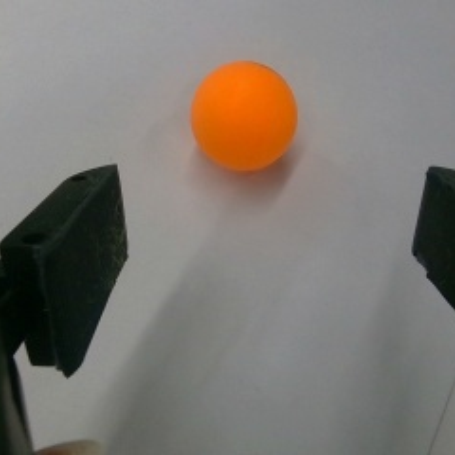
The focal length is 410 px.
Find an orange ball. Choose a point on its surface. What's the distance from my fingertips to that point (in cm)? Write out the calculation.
Where the fingertips would meet: pixel (262, 209), depth ≈ 10.8 cm
Orange ball: pixel (243, 107), depth ≈ 13.7 cm
Forward = object depth − fingertip depth = 13.7 − 10.8 = 2.9 cm
Right of the fingertips ≈ -0.5 cm
Down from the fingertips ≈ -3.6 cm
Distance = √(forward² + right² + down²) = √(2.9² + (-0.5)² + (-3.6)²) = 4.6 cm
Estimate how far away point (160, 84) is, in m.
0.184
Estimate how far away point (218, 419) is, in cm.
13.1
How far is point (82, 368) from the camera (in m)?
0.134
